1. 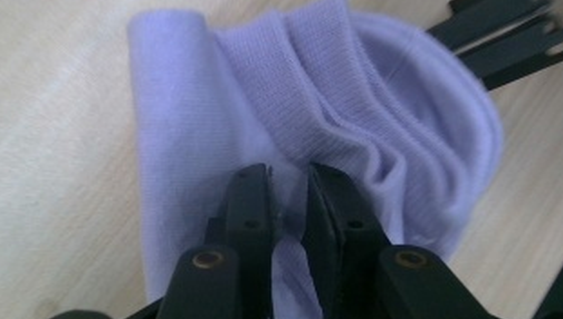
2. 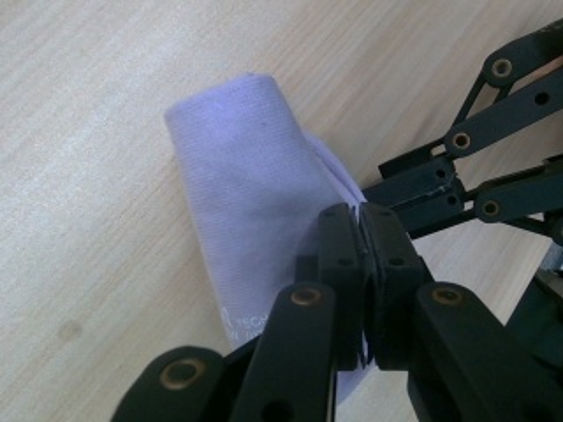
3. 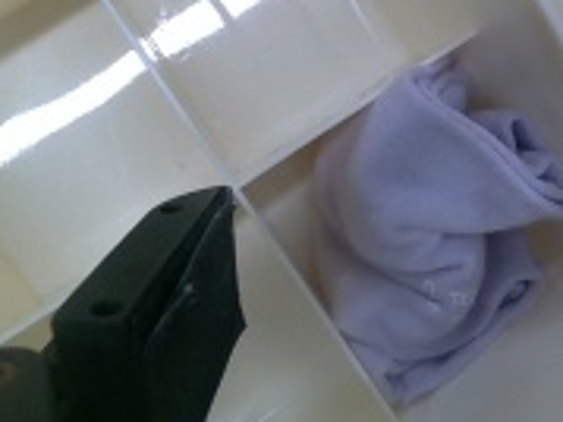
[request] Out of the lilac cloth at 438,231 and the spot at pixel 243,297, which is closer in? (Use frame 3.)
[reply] Measured from the camera, the closer of the lilac cloth at 438,231 and the spot at pixel 243,297 is the lilac cloth at 438,231.
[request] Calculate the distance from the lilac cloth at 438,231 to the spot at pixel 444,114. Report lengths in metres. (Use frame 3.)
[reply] A string stretched from the lilac cloth at 438,231 to the spot at pixel 444,114 would measure 0.025 meters.
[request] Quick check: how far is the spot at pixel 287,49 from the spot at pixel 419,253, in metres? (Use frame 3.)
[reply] Measured in 3D, the distance from the spot at pixel 287,49 to the spot at pixel 419,253 is 0.068 meters.
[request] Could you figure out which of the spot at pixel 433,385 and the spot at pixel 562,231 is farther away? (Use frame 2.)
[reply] As for the spot at pixel 433,385 and the spot at pixel 562,231, the farther away is the spot at pixel 562,231.
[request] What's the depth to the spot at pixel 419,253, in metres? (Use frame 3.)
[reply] The spot at pixel 419,253 appears at a camera distance of 0.138 meters.
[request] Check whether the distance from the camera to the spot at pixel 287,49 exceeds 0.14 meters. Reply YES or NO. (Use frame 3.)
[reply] YES.
